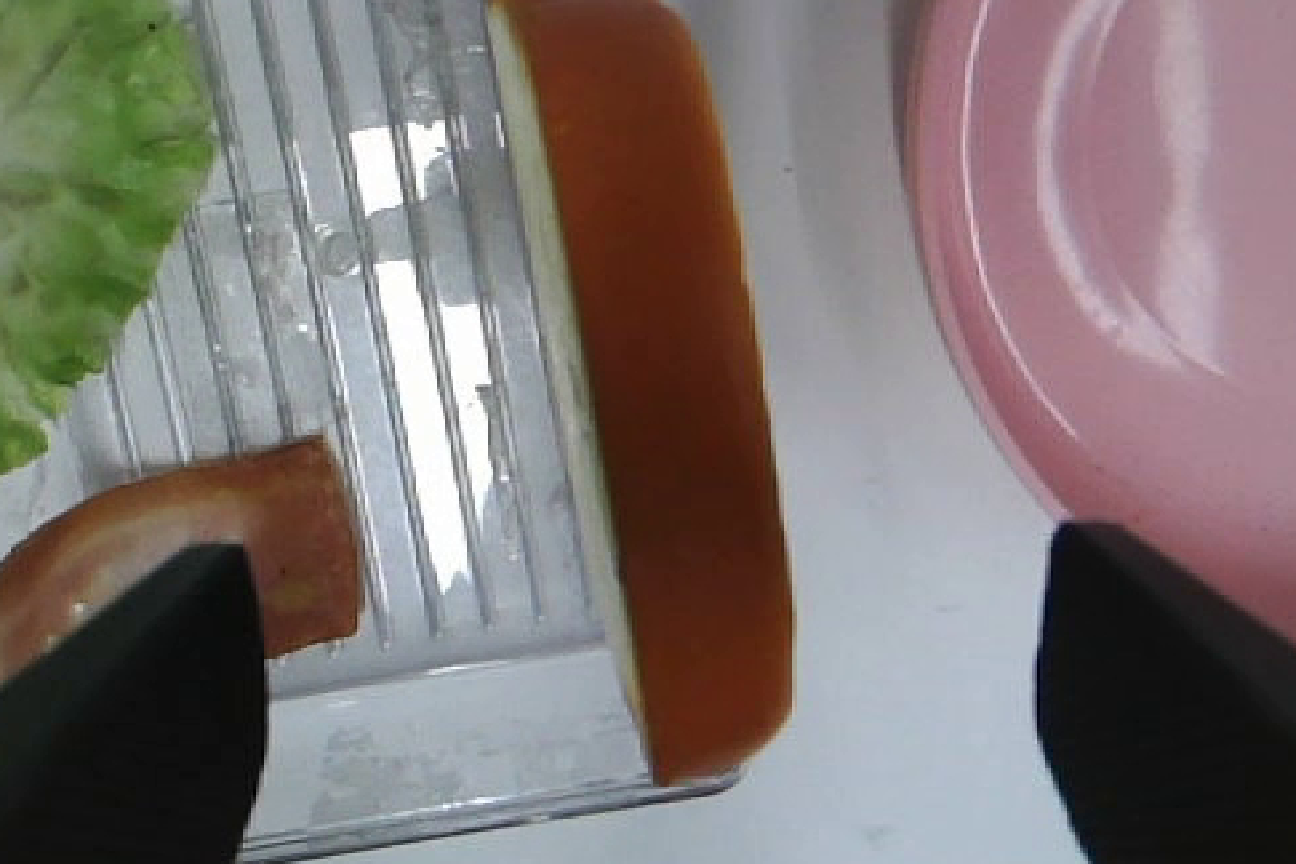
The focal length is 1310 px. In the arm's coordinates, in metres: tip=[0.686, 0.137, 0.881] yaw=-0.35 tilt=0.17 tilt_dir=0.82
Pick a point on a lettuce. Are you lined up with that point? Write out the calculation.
Lettuce: at (4, 145)
Spot straight below the gripper: (630, 559)
Gap right in the image ≈ -0.104 m
Gap up in the image ≈ 0.028 m
Image right, in the arm's axes = (cos(yaw), sin(yaw)) = (cos(-0.35), sin(-0.35)) = (0.939, -0.343)
Image up, in the arm's axes = (-sin(yaw), cos(yaw)) = (0.343, 0.939)
Move = gap right × image right + gap up × image up = -0.104 × (0.939, -0.343) + 0.028 × (0.343, 0.939) = (-0.088, 0.062) m
Goal = tip + move = (0.686, 0.137) + (-0.088, 0.062) = (0.598, 0.199) m
Distance to move = √((-0.088)² + 0.062²) = 0.108 m
Lined up (within 0.02 m)? 0.108 ≥ 0.02, so no
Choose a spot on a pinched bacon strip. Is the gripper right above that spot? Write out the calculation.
Pinched bacon strip: at (278, 505)
Spot straight below the gripper: (630, 559)
Gap right in the image ≈ -0.061 m
Gap up in the image ≈ -0.046 m (as if seen from straight overhead; perspective puts the point's pixel above the landing spot)
Image right, in the arm's axes = (cos(yaw), sin(yaw)) = (cos(-0.35), sin(-0.35)) = (0.939, -0.343)
Image up, in the arm's axes = (-sin(yaw), cos(yaw)) = (0.343, 0.939)
Move = gap right × image right + gap up × image up = -0.061 × (0.939, -0.343) + (-0.046) × (0.343, 0.939) = (-0.073, -0.022) m
Goal = tip + move = (0.686, 0.137) + (-0.073, -0.022) = (0.613, 0.115) m
Distance to move = √((-0.073)² + (-0.022)²) = 0.076 m
Lined up (within 0.02 m)? 0.076 ≥ 0.02, so no
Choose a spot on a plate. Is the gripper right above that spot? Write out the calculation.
Plate: at (1209, 92)
Spot straight below the gripper: (630, 559)
Gap right in the image ≈ 0.124 m
Gap up in the image ≈ 0.041 m
Image right, in the arm's axes = (cos(yaw), sin(yaw)) = (cos(-0.35), sin(-0.35)) = (0.939, -0.343)
Image up, in the arm's axes = (-sin(yaw), cos(yaw)) = (0.343, 0.939)
Move = gap right × image right + gap up × image up = 0.124 × (0.939, -0.343) + 0.041 × (0.343, 0.939) = (0.130, -0.004) m
Goal = tip + move = (0.686, 0.137) + (0.130, -0.004) = (0.816, 0.133) m
Distance to move = √(0.130² + (-0.004)²) = 0.130 m
Lined up (within 0.02 m)? 0.130 ≥ 0.02, so no
